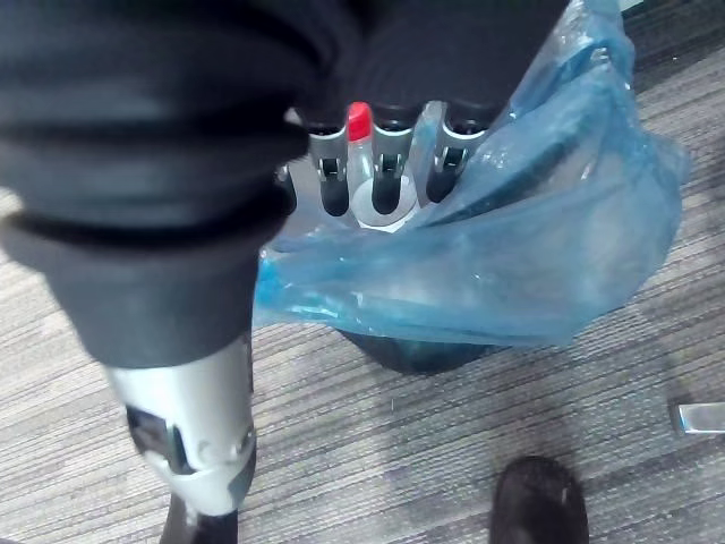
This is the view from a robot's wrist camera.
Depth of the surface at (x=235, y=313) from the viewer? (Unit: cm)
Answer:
7.9 cm.
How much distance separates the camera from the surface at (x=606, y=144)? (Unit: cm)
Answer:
I'd estimate 13.8 cm.
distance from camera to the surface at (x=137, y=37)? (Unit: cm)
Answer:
About 4.0 cm.
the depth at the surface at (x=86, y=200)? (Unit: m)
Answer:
0.048 m.
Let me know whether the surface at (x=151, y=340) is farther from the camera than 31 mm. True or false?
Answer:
True
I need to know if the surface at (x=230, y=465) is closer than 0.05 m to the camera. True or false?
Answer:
False
